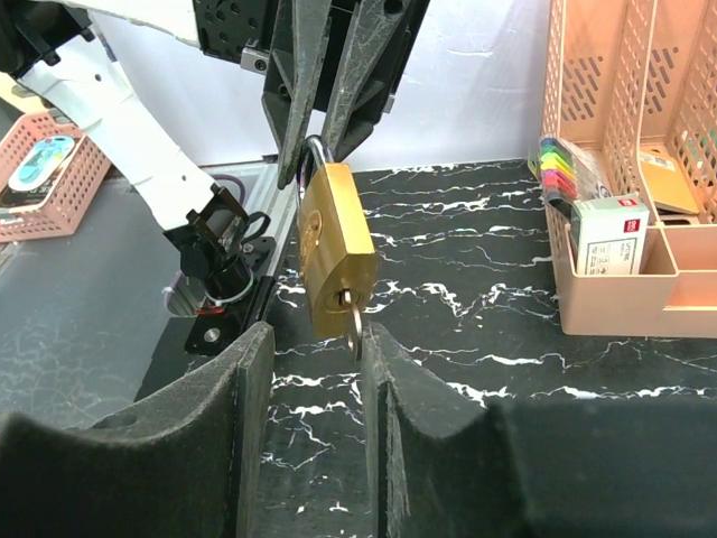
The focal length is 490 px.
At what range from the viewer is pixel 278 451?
1.545ft

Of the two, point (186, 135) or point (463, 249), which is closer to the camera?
point (463, 249)

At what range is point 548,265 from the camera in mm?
571

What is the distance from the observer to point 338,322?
160 millimetres

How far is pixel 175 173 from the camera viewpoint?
50.6 centimetres

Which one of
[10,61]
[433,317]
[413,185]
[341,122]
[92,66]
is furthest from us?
[413,185]

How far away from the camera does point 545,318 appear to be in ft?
1.71

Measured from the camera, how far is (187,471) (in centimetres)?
6.4

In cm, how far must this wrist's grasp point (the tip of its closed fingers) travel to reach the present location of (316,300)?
1.0

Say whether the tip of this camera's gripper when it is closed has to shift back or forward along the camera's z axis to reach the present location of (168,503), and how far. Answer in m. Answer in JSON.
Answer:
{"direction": "back", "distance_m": 0.091}

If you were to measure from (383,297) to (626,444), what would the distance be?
1.808 feet

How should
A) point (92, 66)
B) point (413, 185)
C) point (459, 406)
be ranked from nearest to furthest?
point (459, 406), point (92, 66), point (413, 185)

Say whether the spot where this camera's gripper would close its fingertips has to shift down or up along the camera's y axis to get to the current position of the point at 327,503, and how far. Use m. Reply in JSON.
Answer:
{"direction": "down", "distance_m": 0.190}

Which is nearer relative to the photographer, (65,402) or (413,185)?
(65,402)

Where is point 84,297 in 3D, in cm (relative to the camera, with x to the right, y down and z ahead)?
(-40.3, 4.2, 69.5)

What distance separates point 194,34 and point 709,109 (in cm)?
54.5

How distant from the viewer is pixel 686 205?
1.870 ft

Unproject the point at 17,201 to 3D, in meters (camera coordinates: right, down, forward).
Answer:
(-0.597, -0.119, 0.821)

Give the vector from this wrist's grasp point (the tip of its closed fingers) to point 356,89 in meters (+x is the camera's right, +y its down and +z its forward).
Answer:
(0.013, -0.090, 0.043)

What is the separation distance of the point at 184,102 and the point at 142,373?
46.2 cm

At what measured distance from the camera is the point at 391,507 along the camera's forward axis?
0.07 meters

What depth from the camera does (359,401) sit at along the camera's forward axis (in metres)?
0.49

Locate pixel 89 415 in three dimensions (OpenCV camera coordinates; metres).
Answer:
(-0.312, 0.169, 0.545)

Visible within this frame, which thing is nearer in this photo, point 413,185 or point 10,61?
point 10,61

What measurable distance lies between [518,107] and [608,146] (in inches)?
5.42

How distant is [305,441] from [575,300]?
291mm

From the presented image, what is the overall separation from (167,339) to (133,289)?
12.7cm
